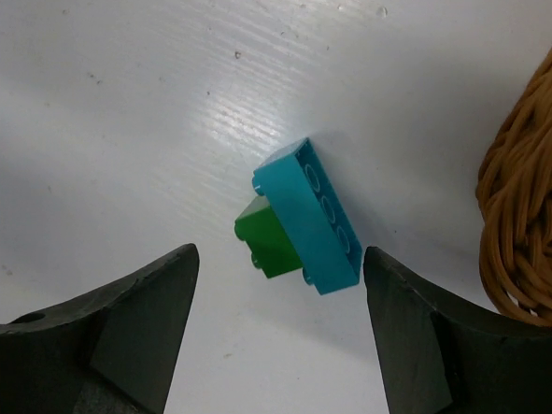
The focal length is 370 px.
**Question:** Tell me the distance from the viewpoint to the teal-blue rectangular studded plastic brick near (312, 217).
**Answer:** 15.0 cm from the camera.

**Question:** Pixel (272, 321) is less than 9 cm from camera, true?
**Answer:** no

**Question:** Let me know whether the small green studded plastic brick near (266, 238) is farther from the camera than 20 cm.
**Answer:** no

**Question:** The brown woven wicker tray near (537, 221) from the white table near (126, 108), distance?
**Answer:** Somewhere around 18.2 cm.

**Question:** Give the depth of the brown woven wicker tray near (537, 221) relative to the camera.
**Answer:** 10.1 cm from the camera.

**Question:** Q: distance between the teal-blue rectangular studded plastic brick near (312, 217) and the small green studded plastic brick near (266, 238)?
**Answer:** Roughly 2.4 cm.

